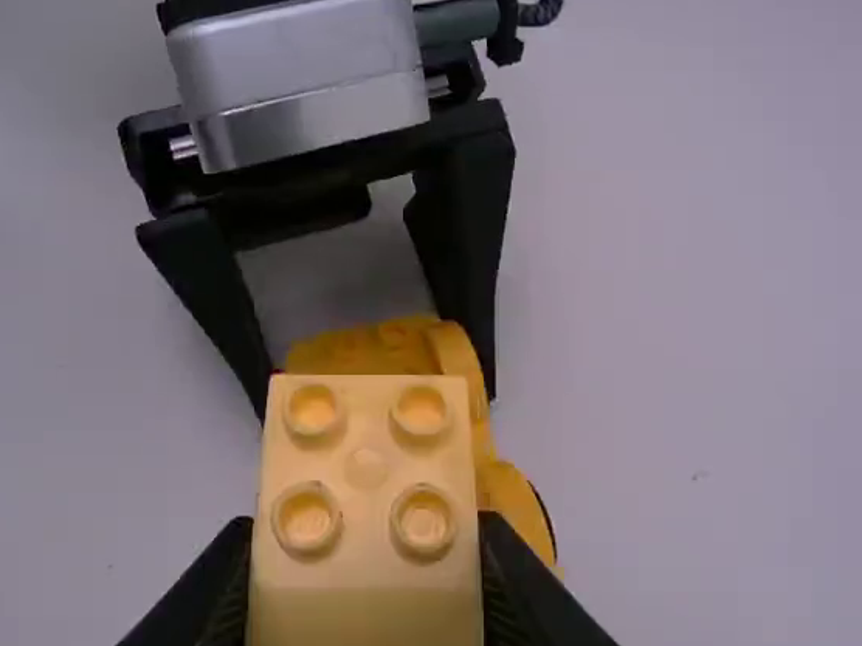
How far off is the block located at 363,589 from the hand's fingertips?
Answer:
Roughly 0.9 centimeters.
